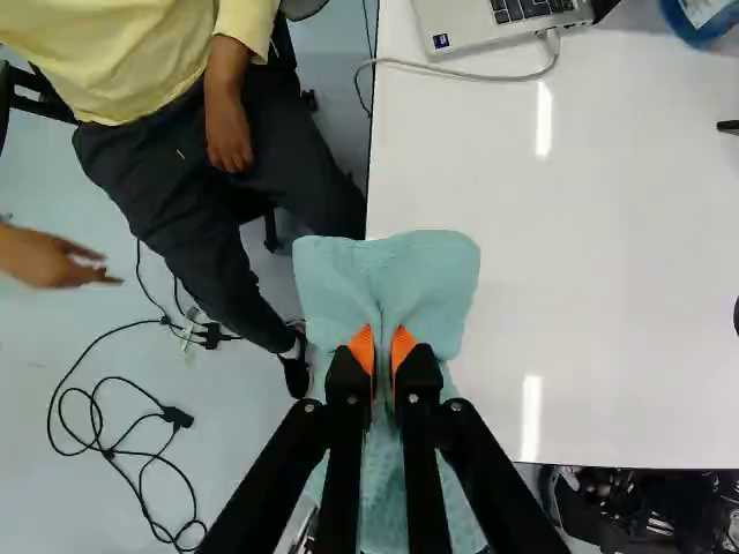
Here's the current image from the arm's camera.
is the spot at (536, 251) further away than 0.2 m from cam

yep

The white table at pixel (602, 253) is how far from the camera? Use m. Digits only.

0.328

Range to the spot at (419, 510)? Use m. Digits only.

0.085

Work out how far the spot at (573, 162) is from the camera's viewpoint. Use m. Digits only.

0.337

Which one's nearer, the spot at (315, 83) or the spot at (285, 461)?

spot at (285, 461)

If I'm looking through this camera, how far away is the spot at (562, 208)? Use m. Digits only.

0.334

